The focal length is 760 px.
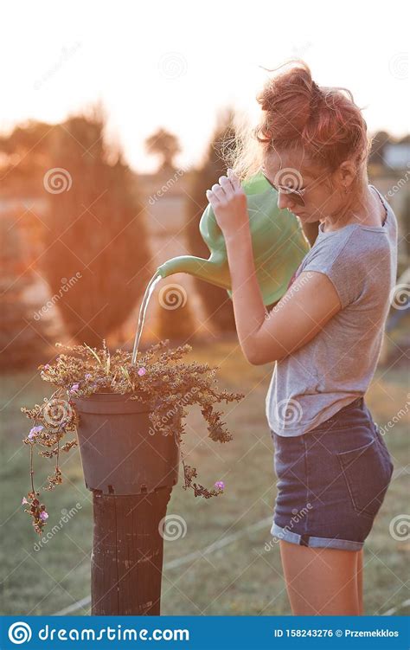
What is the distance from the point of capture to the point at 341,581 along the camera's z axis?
1536mm

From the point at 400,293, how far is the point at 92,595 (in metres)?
5.33

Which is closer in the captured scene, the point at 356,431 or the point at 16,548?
the point at 356,431

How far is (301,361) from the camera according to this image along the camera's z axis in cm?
157

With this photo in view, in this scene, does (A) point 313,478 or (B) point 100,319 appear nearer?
(A) point 313,478

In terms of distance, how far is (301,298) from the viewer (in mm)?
1491

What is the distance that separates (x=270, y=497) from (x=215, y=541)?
2.02 feet

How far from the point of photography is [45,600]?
291cm

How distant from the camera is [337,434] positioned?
5.08 ft

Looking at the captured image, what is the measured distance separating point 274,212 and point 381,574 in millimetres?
1898

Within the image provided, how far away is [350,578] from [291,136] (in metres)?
0.90

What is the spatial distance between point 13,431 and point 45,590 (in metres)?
2.43

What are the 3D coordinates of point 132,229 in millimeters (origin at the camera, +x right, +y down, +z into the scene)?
(-709, -934, 7496)

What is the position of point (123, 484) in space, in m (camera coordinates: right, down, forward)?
(-0.17, 0.33, 1.59)

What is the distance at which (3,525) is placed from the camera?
3680 millimetres

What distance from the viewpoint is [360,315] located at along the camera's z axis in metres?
1.53

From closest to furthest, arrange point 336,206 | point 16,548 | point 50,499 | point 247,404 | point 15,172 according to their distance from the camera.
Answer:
point 336,206 → point 16,548 → point 50,499 → point 247,404 → point 15,172

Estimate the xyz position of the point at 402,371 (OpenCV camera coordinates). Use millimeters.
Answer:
(1776, 420, 6863)

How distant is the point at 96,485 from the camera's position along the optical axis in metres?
1.61

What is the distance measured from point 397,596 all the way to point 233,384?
3.66m

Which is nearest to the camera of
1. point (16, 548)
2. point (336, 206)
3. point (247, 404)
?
point (336, 206)

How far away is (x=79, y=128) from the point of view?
733 cm

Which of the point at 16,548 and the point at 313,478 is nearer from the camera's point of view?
the point at 313,478
